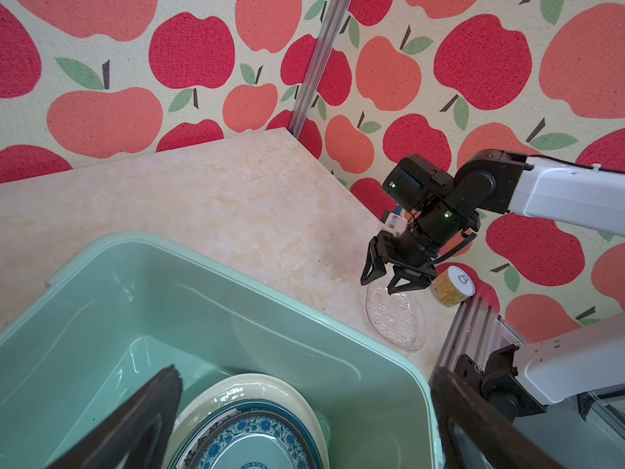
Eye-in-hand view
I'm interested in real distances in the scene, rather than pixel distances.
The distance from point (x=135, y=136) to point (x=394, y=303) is 64.2 cm.
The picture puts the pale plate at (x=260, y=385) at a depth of 35.0 cm.
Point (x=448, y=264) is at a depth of 75.1 cm.
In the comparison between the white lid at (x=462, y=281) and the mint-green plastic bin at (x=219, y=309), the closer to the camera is the mint-green plastic bin.
